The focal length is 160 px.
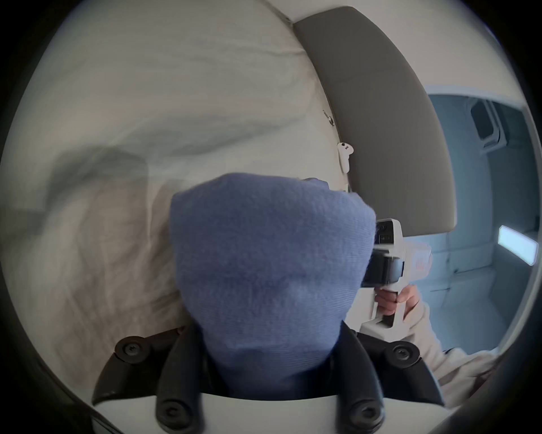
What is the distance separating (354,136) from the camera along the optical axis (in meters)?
0.57

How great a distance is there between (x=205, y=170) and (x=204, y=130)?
28mm

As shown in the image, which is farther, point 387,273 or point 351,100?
point 351,100

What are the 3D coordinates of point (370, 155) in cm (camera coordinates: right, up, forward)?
(40.8, 25.6, 54.7)

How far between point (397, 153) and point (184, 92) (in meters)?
0.71

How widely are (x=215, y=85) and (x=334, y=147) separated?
19.53 inches

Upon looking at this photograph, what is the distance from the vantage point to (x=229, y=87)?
107 millimetres

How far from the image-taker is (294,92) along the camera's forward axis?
24.1cm

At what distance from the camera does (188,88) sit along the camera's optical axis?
7.5cm

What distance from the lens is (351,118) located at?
0.56 m

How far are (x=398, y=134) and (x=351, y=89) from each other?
0.30 meters

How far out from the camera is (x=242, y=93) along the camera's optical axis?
12.2 centimetres

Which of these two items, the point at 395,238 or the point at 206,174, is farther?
the point at 395,238

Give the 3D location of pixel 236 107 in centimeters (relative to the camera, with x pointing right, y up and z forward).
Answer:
(-2.9, 9.4, 11.4)

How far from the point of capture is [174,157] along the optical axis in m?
0.07

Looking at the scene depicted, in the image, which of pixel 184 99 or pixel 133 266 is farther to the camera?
pixel 184 99

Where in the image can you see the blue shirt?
(270, 258)

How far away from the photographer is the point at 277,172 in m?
0.16
